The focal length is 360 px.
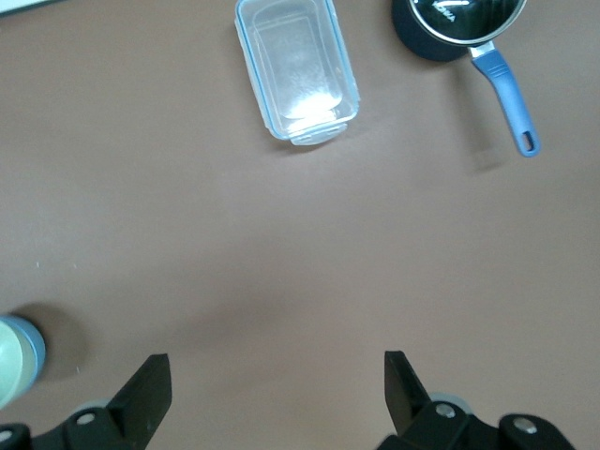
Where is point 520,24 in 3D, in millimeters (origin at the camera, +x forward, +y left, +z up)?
(575, -349, 323)

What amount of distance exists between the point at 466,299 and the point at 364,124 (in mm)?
343

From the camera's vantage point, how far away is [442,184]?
59.7 cm

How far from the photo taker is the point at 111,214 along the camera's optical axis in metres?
0.581

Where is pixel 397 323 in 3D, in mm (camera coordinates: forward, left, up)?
(616, -161, -166)

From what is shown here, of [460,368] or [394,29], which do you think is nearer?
[394,29]

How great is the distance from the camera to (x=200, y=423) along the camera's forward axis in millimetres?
618

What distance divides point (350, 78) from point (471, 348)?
49.1cm

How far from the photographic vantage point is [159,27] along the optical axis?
55.5cm

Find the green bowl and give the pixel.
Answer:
[11, 372]

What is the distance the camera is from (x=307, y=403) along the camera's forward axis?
2.044ft

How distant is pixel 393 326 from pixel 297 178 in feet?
0.977

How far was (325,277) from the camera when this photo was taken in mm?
605

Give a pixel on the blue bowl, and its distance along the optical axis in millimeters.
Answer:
(37,350), 558 millimeters

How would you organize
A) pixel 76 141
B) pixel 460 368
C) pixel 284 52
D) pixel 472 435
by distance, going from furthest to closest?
pixel 460 368
pixel 76 141
pixel 284 52
pixel 472 435

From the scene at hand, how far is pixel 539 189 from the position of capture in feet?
1.978

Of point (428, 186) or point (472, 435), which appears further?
point (428, 186)

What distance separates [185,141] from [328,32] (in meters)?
0.272

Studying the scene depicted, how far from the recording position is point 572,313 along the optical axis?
62.7 centimetres
